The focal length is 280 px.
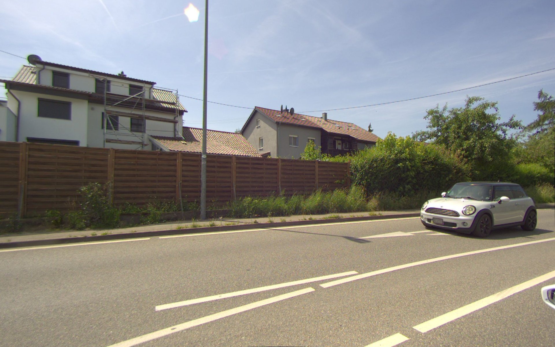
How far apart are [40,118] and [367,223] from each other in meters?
21.0

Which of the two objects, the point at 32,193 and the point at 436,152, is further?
the point at 436,152

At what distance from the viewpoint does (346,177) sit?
1302 centimetres

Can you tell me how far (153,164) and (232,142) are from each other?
1856cm

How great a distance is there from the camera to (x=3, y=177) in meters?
6.93

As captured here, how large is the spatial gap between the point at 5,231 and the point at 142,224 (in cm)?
285

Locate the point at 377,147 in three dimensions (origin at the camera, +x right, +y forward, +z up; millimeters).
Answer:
(4555, 13267, 1269)

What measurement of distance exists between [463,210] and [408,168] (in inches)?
222

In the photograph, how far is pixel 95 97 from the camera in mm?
21148

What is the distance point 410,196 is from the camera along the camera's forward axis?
13320 millimetres

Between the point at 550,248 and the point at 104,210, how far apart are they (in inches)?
420

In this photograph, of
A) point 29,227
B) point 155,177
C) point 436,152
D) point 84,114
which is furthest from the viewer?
point 84,114

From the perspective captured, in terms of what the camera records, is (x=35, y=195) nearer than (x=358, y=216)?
Yes

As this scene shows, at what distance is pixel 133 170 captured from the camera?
27.5 ft

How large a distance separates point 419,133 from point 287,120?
1621cm

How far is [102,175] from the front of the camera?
7988 mm

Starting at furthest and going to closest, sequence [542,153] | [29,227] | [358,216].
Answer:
[542,153] > [358,216] > [29,227]

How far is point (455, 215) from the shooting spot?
26.9ft

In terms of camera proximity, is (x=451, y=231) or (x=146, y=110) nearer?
(x=451, y=231)

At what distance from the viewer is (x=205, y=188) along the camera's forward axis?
377 inches

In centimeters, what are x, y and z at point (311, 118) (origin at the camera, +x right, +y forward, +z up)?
(433, 3869, 752)

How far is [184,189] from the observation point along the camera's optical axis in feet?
30.1

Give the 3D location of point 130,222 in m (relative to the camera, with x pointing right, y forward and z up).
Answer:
(-4.19, 7.98, -1.26)
